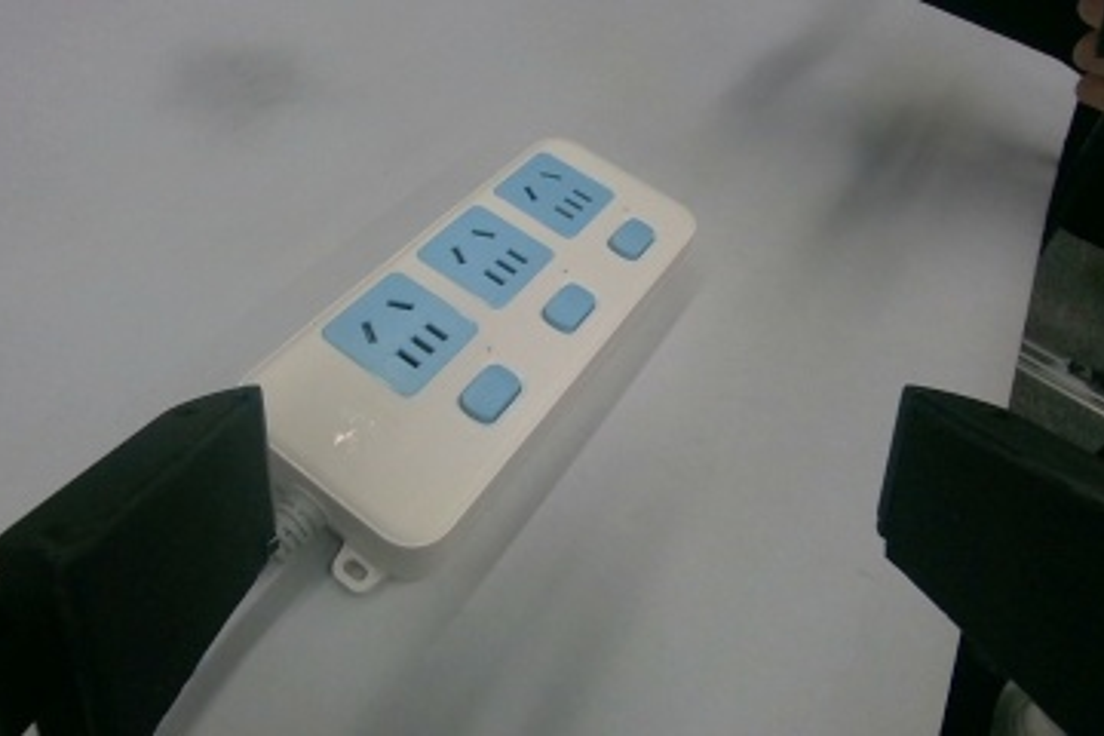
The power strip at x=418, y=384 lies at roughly 7.4 inches from the camera.
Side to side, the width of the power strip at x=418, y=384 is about 2.8 inches.
